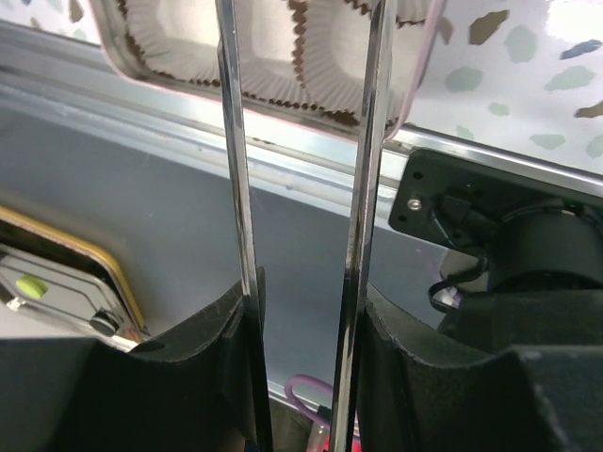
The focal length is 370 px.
The surface at (433, 42) further away than the surface at (333, 227)?
Answer:
no
The surface at (409, 155) further away than the surface at (413, 421)?
Answer:
yes
The surface at (154, 382) further away than the surface at (159, 174)?
Answer:
no
How far off is the surface at (159, 174) from the surface at (409, 155), in millimeters?
Answer:
241
